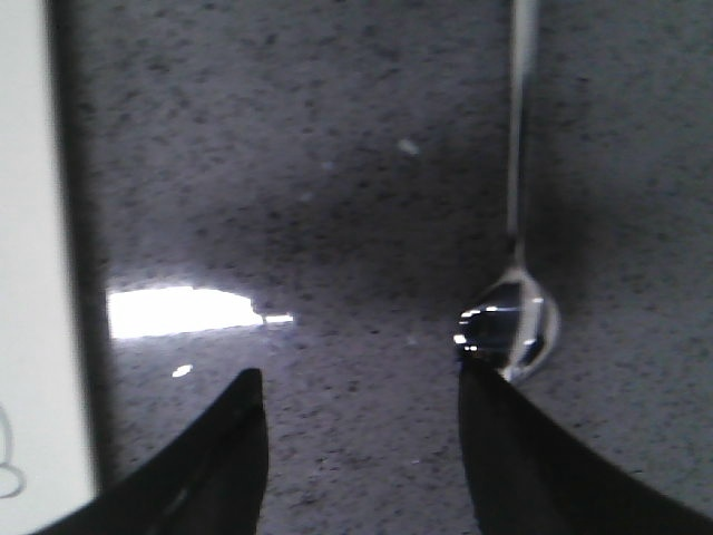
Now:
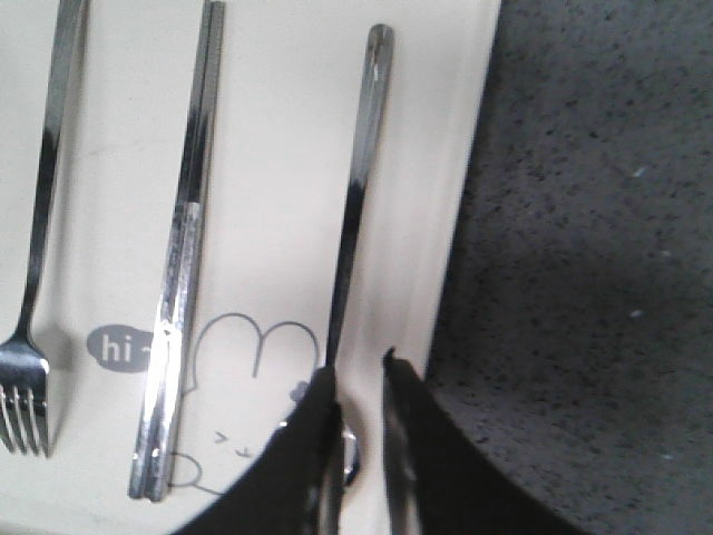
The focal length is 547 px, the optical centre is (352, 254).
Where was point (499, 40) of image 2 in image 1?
out of view
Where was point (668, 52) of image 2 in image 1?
out of view
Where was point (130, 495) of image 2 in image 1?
out of view
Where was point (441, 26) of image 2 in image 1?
out of view
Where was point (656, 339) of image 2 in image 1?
[327, 219]
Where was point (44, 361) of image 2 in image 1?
out of view
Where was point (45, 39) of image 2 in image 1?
out of view
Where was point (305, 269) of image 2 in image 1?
out of view
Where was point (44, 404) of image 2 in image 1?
out of view
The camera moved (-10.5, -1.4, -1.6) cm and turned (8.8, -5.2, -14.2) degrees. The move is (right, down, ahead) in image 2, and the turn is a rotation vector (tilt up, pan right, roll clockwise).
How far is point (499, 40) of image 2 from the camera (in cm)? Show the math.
In image 1: out of view, so can't triangulate
Depth ≈ 20.6 cm
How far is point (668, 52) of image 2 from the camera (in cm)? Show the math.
In image 1: out of view, so can't triangulate
Depth ≈ 20.3 cm
